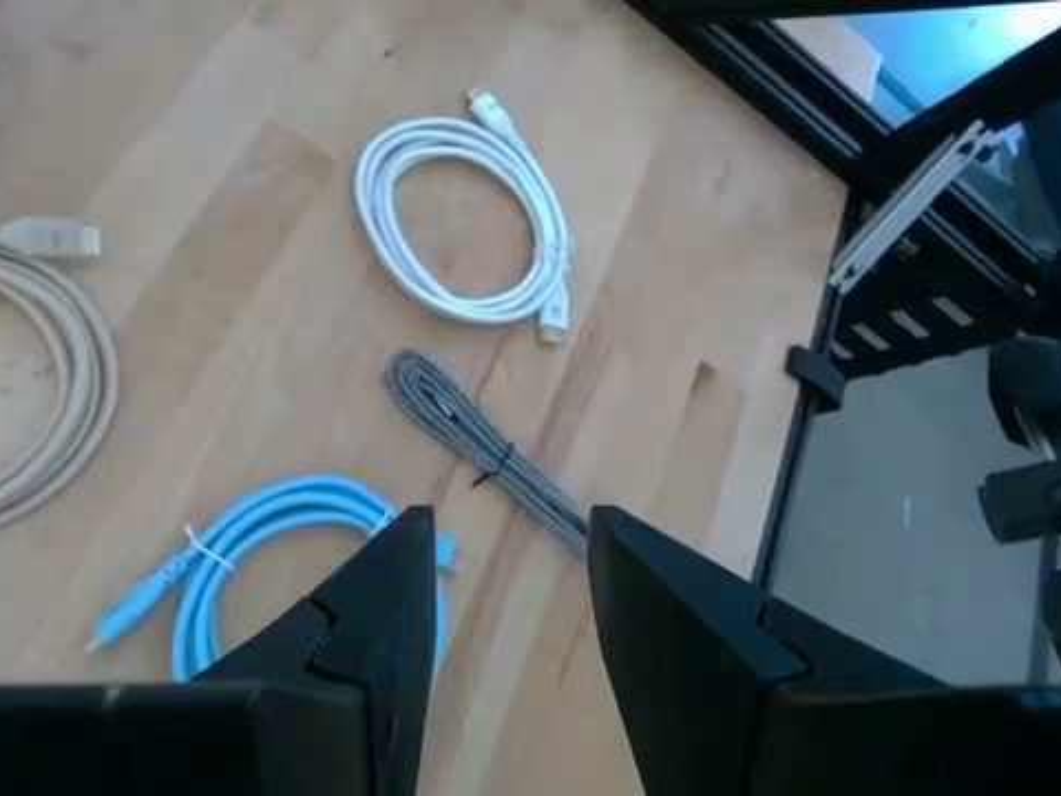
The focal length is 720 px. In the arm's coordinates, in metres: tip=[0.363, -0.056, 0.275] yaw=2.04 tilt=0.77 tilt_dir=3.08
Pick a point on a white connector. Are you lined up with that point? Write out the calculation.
White connector: pixel (32, 235)
Where the gripper would land if lowered straight down: (222, 593)
Gap right in the image ≈ -0.103 m
Gap up in the image ≈ 0.163 m
Image right, in the arm's axes = (cos(yaw), sin(yaw)) = (cos(2.04), sin(2.04)) = (-0.452, 0.892)
Image up, in the arm's axes = (-sin(yaw), cos(yaw)) = (-0.892, -0.452)
Move = gap right · image right + gap up · image up = -0.103 · (-0.452, 0.892) + 0.163 · (-0.892, -0.452) = (-0.099, -0.166) m
Target = tip + move = (0.363, -0.056) + (-0.099, -0.166) = (0.264, -0.222) m
Distance to move = √((-0.099)² + (-0.166)²) = 0.193 m
Lined up (within 0.02 m)? 0.193 ≥ 0.02, so no
